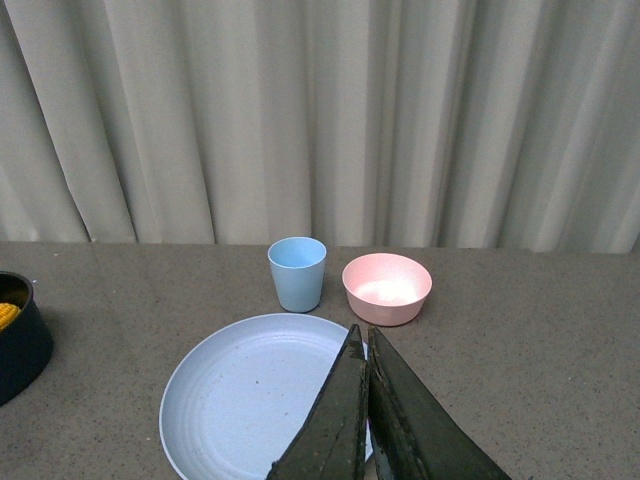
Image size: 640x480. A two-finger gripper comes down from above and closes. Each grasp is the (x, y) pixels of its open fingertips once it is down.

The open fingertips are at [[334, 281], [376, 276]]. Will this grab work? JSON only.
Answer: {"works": false, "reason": "slips"}

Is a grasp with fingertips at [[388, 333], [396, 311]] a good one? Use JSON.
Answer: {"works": true}

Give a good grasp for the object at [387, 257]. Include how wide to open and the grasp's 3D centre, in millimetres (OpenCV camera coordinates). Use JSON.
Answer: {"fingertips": [[399, 299], [443, 291]], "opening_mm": 65, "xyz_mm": [139, 69, 545]}

